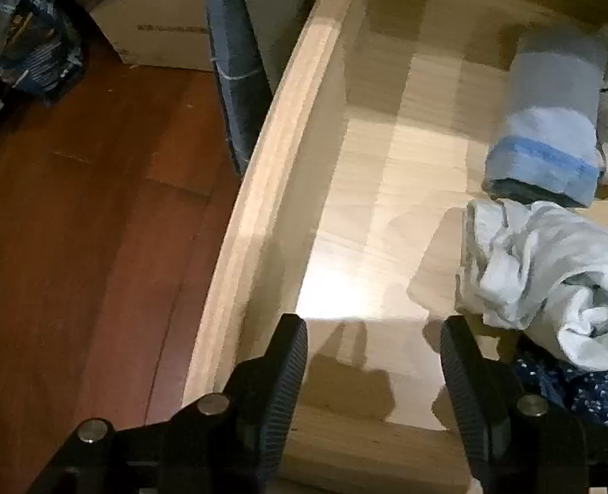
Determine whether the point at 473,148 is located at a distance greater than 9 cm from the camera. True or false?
true
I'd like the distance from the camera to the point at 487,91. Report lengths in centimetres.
approx. 22.7 cm
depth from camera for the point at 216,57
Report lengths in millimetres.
approx. 219 mm
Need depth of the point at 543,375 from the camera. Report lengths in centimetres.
approx. 15.0 cm
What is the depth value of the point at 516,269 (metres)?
approx. 0.148 m
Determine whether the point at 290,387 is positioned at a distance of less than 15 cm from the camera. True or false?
true
